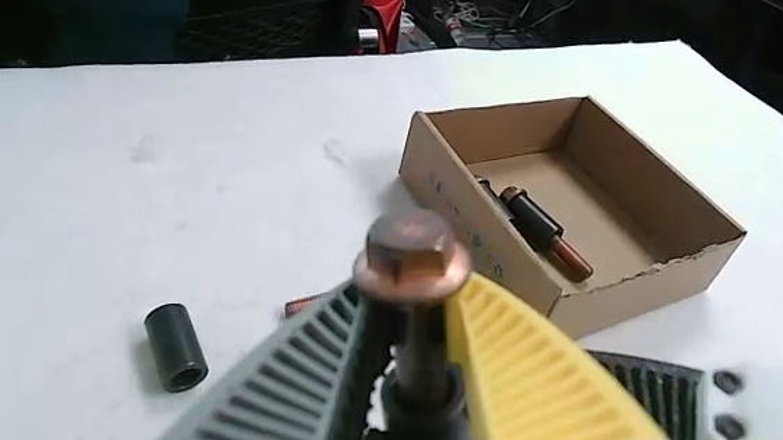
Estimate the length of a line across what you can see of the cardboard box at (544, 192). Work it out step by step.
Actual span ≈ 17.4 cm
Opposite edges: (451, 112), (671, 301)
Span in pixels = √((671 - 451)² + (301 - 112)²) = 290 px
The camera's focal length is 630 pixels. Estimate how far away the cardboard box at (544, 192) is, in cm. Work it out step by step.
Depth = focal length · actual span / span in pixels = 630 · 17.4 / 290 = 37.8 cm
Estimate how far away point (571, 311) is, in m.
0.307
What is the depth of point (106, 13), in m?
0.456
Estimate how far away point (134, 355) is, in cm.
27.5
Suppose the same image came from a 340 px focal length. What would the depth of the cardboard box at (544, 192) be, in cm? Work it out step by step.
Depth = focal length · actual span / span in pixels = 340 · 17.4 / 290 = 20.4 cm
